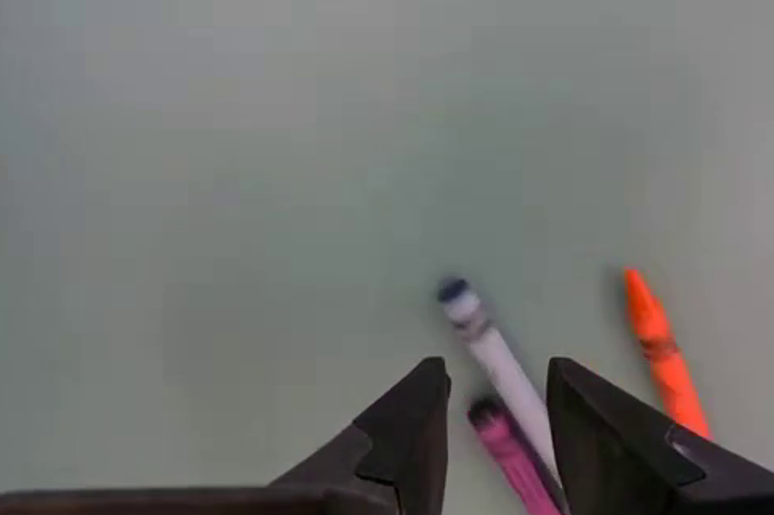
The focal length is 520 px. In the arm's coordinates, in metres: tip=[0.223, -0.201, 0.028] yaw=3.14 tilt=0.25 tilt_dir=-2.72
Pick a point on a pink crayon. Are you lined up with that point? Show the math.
Pink crayon: pixel (525, 482)
Going straight down, the gripper lands at: (495, 381)
Offset right in the image ≈ 0.008 m
Offset up in the image ≈ -0.027 m
Image right, in the arm's axes = (cos(yaw), sin(yaw)) = (cos(3.14), sin(3.14)) = (-1.000, 0.002)
Image up, in the arm's axes = (-sin(yaw), cos(yaw)) = (-0.002, -1.000)
Move = offset right × image right + offset up × image up = 0.008 × (-1.000, 0.002) + (-0.027) × (-0.002, -1.000) = (-0.008, 0.027) m
New position = tip + move = (0.223, -0.201) + (-0.008, 0.027) = (0.215, -0.174) m
Distance to move = √((-0.008)² + 0.027²) = 0.028 m
Lined up (within 0.02 m)? 0.028 ≥ 0.02, so no
